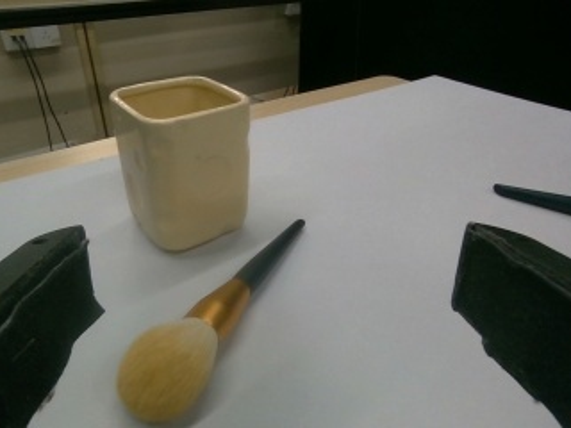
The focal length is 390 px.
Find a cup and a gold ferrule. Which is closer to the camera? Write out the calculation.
Cup: pixel (193, 182), depth ≈ 26.5 cm
Gold ferrule: pixel (218, 309), depth ≈ 22.5 cm
Comparison: 22.5 < 26.5
Answer: gold ferrule
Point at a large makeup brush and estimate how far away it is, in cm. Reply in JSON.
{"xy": [168, 359], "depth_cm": 18.7}
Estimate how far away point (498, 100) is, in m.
0.583
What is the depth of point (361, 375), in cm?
21.5
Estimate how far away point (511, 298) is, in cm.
7.4
